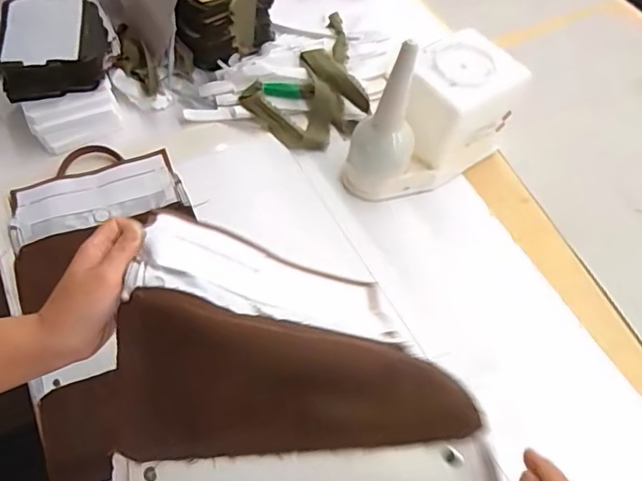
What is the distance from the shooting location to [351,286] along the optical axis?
53.6 cm

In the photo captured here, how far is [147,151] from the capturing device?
2.735 ft

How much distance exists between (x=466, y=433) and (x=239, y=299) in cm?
18.9

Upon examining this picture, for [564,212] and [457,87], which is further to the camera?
[564,212]

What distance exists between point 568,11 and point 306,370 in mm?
1075

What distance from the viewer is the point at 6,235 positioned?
0.71 meters

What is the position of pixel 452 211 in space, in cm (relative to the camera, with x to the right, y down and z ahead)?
(19.1, -4.3, 83.0)

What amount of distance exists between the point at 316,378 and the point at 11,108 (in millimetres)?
769

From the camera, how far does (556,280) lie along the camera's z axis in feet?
2.67

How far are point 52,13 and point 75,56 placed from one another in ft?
0.32

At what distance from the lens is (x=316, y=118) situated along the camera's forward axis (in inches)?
36.29

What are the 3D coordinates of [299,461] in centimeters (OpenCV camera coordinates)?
(-1.5, 14.7, 36.2)

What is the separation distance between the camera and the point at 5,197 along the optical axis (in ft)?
2.46

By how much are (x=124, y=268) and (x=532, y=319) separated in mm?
569

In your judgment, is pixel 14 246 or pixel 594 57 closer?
pixel 14 246

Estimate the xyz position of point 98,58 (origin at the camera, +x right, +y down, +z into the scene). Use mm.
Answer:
(-335, -276, 782)

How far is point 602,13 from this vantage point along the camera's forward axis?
116.2cm

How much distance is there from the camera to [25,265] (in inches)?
27.20

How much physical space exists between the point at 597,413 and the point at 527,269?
0.642 feet

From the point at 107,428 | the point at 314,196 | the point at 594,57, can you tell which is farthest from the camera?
the point at 594,57

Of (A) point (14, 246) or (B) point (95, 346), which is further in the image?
(A) point (14, 246)

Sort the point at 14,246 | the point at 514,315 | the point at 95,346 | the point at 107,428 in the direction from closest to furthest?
the point at 107,428
the point at 95,346
the point at 14,246
the point at 514,315

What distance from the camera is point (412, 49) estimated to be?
67.8 centimetres
